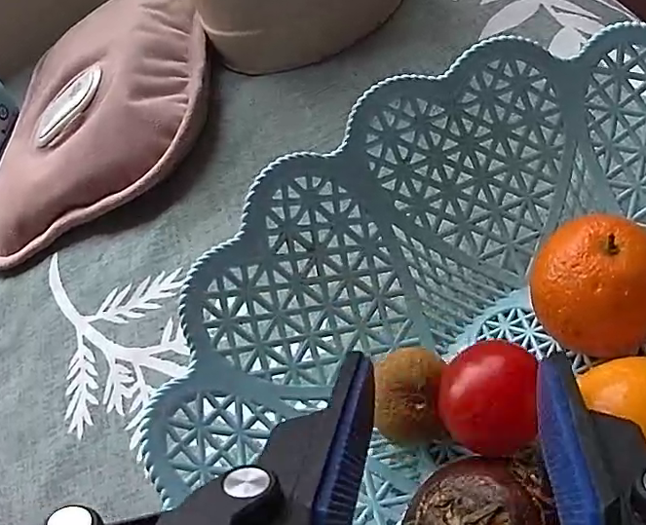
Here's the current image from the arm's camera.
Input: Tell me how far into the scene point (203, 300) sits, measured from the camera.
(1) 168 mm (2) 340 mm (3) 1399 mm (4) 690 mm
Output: (1)
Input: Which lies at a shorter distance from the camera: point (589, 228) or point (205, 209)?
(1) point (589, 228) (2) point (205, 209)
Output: (1)
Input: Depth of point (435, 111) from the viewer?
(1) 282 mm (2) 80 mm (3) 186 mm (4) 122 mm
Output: (3)
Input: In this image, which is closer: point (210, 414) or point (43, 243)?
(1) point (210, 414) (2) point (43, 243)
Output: (1)
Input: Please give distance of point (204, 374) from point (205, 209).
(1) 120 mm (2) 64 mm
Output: (1)
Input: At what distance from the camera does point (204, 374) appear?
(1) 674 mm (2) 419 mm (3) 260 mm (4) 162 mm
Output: (4)
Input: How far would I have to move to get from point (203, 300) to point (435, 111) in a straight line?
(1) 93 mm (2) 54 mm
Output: (1)
